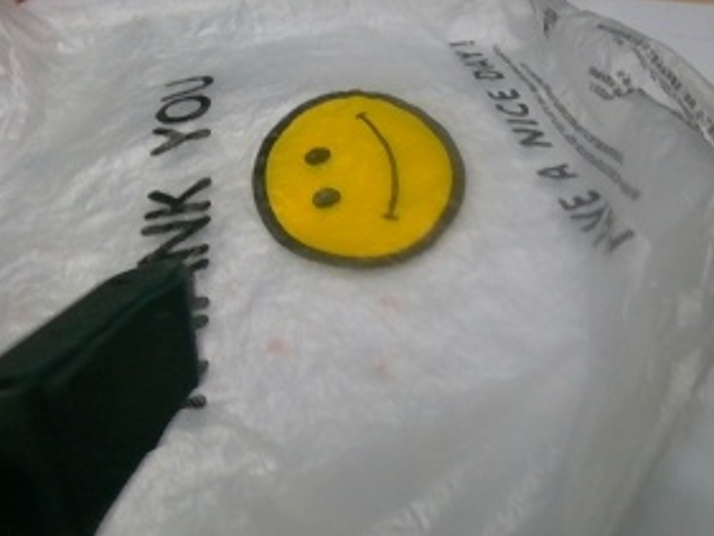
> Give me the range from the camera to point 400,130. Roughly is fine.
0.26 m.
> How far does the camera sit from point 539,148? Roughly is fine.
0.24 m.
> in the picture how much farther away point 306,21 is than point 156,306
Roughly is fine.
0.27 m.
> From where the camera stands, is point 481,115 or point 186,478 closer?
Point 186,478.
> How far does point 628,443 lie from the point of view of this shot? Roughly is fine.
0.14 m.
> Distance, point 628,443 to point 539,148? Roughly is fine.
0.14 m.
